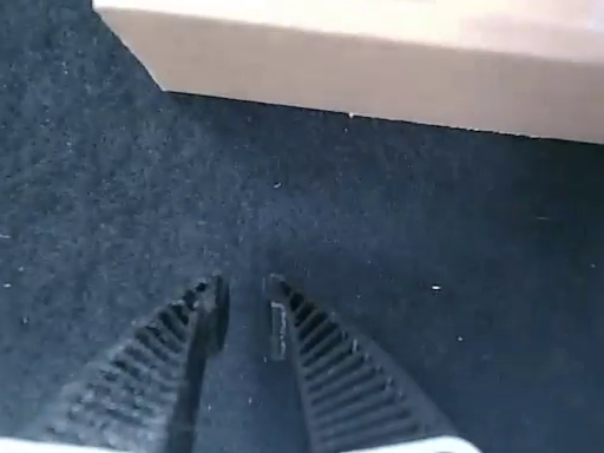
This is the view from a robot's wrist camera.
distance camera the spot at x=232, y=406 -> approximately 5.5 in
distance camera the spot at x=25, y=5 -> approximately 5.6 in
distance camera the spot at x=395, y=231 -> approximately 5.5 in
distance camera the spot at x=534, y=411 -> approximately 5.5 in
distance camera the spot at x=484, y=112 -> approximately 5.0 in
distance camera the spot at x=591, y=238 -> approximately 5.5 in
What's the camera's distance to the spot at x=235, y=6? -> approximately 3.6 in
